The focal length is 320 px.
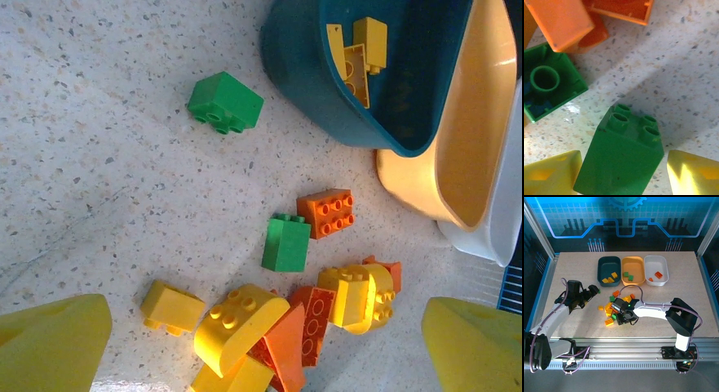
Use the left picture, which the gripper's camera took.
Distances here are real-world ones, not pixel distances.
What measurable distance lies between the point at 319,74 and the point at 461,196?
288 mm

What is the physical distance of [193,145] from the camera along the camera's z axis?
0.653ft

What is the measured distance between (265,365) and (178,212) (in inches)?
4.60

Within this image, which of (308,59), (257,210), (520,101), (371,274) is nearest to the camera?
(308,59)

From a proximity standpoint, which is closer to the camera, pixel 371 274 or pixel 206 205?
pixel 206 205

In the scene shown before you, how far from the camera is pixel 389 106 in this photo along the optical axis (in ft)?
0.970

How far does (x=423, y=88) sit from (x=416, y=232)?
0.194 meters

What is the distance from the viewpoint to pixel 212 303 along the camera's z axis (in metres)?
0.217

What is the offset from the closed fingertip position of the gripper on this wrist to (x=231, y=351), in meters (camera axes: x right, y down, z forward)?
(-0.019, 0.059, 0.098)

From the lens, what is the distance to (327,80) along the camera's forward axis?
0.612 feet

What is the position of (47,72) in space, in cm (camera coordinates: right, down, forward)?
(-10.1, -5.8, 14.9)

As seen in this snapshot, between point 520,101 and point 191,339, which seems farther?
point 520,101

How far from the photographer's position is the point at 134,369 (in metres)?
0.187

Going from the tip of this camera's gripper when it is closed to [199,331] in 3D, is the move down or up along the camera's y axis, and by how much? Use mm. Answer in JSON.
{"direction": "down", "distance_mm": 55}

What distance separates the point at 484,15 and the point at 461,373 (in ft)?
1.350

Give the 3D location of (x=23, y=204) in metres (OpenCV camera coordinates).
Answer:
(-0.111, 0.005, 0.147)

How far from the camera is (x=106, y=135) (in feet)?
0.548

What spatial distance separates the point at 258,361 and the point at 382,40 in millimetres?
276

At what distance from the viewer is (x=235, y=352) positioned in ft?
0.634

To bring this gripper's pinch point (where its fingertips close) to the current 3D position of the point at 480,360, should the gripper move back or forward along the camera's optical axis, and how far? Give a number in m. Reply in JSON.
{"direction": "back", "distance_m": 0.023}

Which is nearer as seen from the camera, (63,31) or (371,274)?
(63,31)

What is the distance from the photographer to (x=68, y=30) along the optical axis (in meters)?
0.153

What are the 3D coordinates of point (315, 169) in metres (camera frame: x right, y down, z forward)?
(0.046, -0.022, 0.271)

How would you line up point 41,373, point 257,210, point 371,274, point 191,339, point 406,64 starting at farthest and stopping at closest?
point 406,64
point 371,274
point 257,210
point 191,339
point 41,373

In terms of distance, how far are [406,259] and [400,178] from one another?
13.8 cm

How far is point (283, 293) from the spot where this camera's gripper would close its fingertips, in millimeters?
173

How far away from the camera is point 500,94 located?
39.0 centimetres
